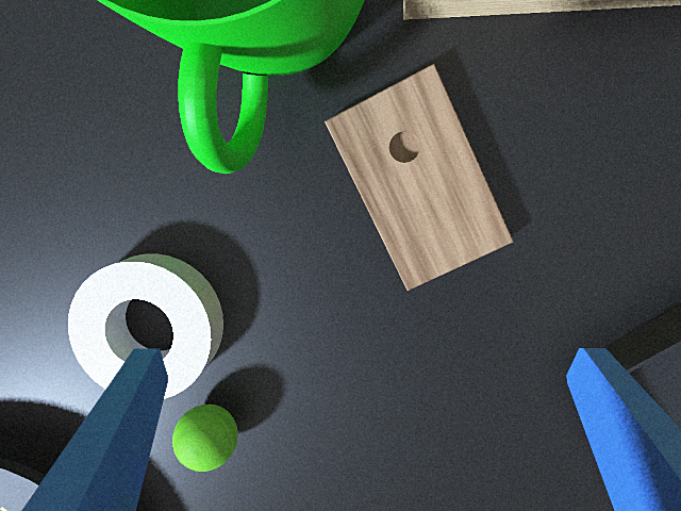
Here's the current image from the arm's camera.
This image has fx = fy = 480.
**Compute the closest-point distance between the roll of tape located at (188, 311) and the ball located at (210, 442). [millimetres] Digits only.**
11

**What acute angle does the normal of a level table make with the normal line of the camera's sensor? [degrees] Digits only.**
11

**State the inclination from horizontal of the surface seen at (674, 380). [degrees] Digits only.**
0

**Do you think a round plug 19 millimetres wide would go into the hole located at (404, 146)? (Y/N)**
N

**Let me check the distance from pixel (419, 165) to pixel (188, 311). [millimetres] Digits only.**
120

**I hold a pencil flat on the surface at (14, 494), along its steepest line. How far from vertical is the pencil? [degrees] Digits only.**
90

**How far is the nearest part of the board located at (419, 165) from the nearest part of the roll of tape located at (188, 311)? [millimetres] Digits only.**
84

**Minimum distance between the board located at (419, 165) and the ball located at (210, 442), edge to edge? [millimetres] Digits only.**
104

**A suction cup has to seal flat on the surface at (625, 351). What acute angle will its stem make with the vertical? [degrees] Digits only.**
90

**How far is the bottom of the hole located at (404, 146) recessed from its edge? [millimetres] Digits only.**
5

